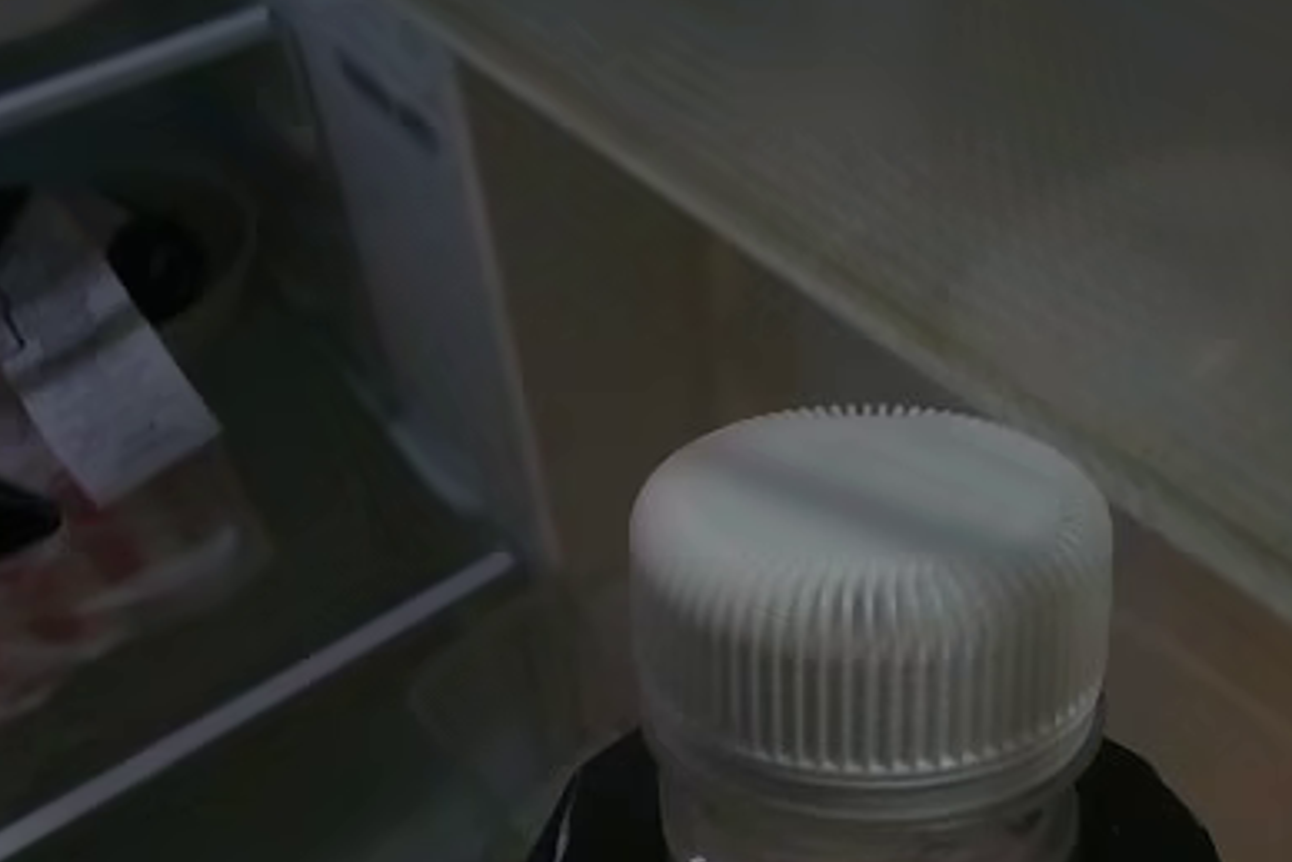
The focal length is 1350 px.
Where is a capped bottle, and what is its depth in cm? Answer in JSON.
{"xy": [870, 700], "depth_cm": 6.9}
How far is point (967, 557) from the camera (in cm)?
7.1
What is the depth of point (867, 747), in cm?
7.0
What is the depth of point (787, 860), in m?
0.07
